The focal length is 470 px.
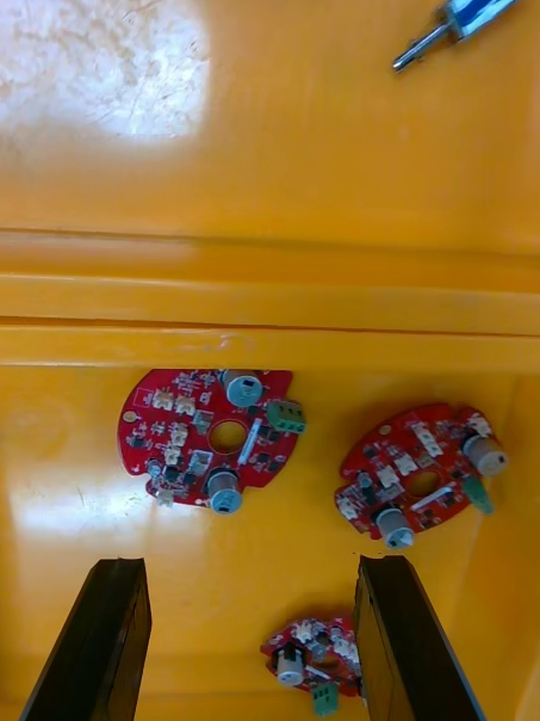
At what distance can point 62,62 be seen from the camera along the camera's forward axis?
0.179 metres

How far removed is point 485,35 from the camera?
0.188 m

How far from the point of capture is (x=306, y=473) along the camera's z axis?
26.1 cm

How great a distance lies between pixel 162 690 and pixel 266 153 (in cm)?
34.3

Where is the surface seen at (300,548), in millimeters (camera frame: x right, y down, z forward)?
(18, 112, 281)

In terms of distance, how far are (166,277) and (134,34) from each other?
0.105 meters

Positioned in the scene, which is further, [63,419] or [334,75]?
[63,419]

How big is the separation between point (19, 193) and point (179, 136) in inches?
2.88

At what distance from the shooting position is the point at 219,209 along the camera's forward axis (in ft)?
0.673

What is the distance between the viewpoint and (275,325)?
0.159 metres

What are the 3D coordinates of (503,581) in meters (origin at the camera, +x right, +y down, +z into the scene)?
(0.132, 0.125, 0.268)

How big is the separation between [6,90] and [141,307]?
0.114 metres

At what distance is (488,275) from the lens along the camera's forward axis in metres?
0.184

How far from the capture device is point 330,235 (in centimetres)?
21.3

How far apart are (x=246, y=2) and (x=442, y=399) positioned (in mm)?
201

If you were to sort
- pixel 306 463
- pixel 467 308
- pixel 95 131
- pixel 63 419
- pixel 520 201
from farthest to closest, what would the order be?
1. pixel 306 463
2. pixel 63 419
3. pixel 520 201
4. pixel 95 131
5. pixel 467 308

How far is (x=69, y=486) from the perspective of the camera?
25.1 centimetres

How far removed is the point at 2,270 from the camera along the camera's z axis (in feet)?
0.485

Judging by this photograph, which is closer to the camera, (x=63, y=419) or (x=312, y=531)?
(x=63, y=419)

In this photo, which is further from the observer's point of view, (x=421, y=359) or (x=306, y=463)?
(x=306, y=463)

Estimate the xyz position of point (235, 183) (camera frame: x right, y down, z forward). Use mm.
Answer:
(-15, -77, 202)

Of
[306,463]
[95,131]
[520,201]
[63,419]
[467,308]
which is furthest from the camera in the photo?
[306,463]

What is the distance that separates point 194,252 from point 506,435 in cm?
19.5
